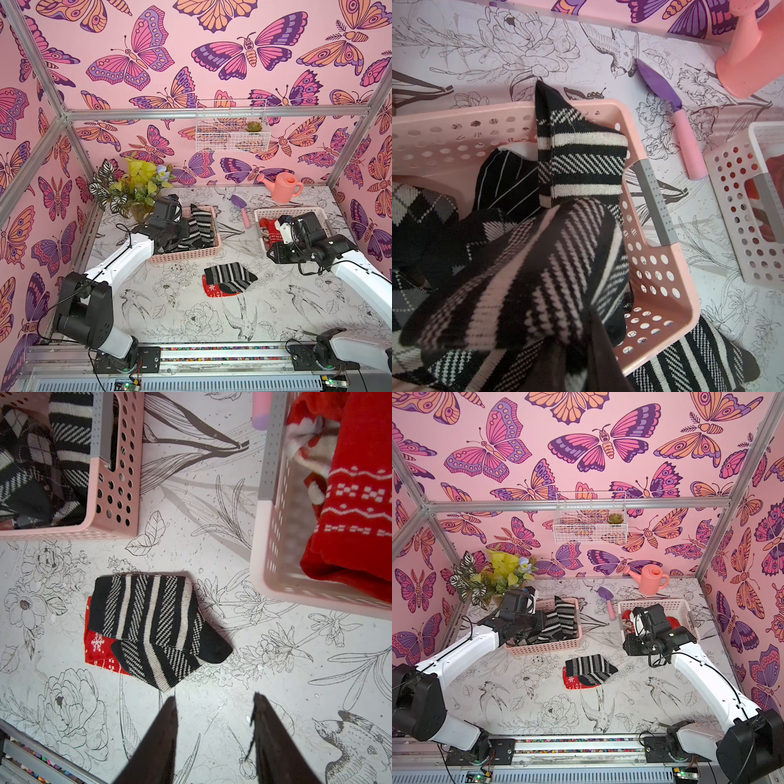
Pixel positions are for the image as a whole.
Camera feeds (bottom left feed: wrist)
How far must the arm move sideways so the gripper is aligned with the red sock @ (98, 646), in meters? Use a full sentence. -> The lateral offset of the red sock @ (98, 646) from the gripper fingertips is 0.155 m to the left.
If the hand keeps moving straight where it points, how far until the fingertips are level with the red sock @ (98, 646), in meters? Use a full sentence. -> The along-axis distance from the fingertips to the red sock @ (98, 646) works out to 0.161 m.
